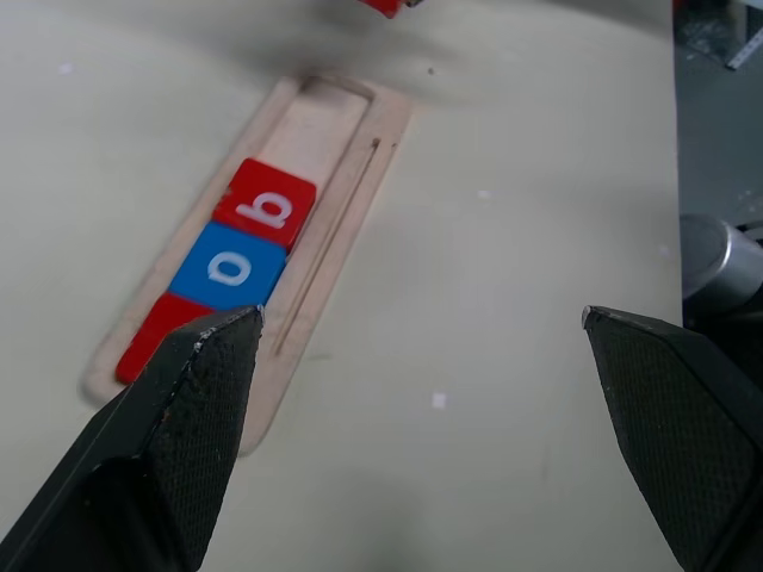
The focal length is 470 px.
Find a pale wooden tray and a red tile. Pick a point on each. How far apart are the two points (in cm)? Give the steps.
Pale wooden tray: at (329, 130), depth ≈ 20.6 cm
Red tile: at (173, 310), depth ≈ 15.6 cm
Offset across the image ≈ 9.0 cm
Depth offset = 20.6 - 15.6 = 5.0 cm
Total distance = √(offset across the image² + depth offset²) = √(9.0² + 5.0²) = 10.3 cm
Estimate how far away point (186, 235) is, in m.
0.173
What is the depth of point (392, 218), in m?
0.194
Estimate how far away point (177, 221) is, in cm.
17.6
